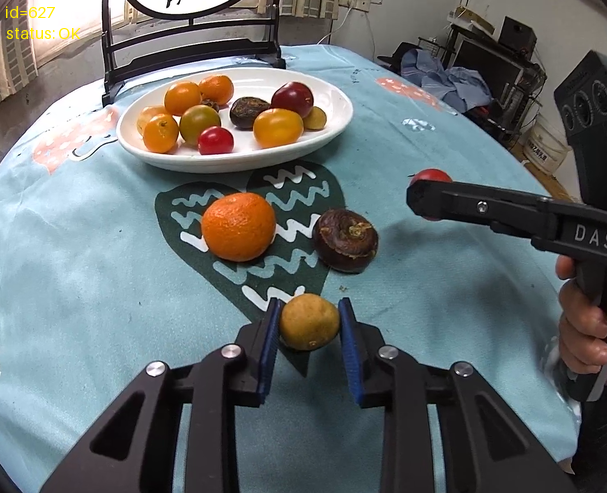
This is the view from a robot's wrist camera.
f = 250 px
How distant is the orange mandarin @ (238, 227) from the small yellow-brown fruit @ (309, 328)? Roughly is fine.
7 centimetres

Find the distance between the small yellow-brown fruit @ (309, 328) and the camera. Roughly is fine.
10 centimetres

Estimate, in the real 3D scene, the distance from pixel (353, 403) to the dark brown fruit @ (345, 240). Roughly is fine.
9 centimetres

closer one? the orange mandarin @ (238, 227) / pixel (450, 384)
pixel (450, 384)

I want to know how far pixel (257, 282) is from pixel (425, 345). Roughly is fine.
11 centimetres

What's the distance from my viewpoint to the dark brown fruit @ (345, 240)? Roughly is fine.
15 centimetres

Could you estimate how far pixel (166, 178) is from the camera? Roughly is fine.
19 centimetres

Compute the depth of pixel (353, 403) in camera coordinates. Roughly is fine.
11 centimetres

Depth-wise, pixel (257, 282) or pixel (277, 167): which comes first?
pixel (257, 282)

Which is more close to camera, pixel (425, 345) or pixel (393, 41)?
pixel (425, 345)

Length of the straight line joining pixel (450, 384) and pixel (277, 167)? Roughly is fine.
20 centimetres

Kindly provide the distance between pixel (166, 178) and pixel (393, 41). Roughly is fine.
151 centimetres

